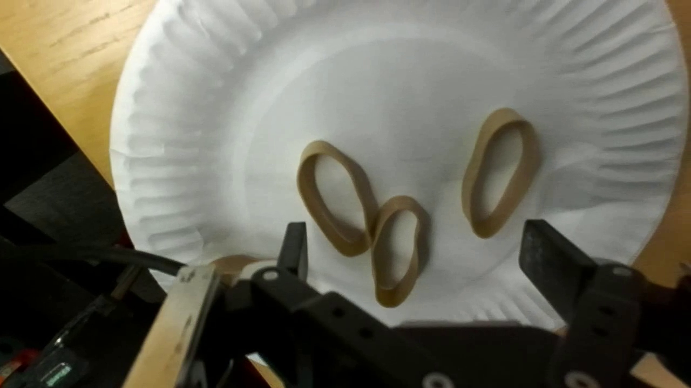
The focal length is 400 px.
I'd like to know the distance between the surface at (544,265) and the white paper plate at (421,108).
0.075 meters

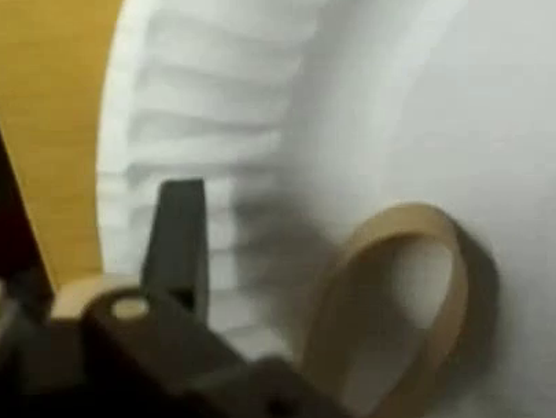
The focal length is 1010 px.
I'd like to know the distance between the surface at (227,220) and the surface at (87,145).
0.031 meters

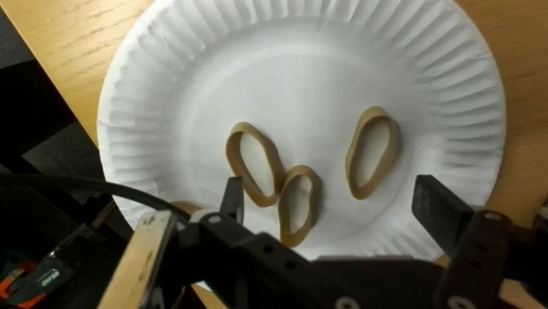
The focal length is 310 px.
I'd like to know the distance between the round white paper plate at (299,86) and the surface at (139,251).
0.115 meters

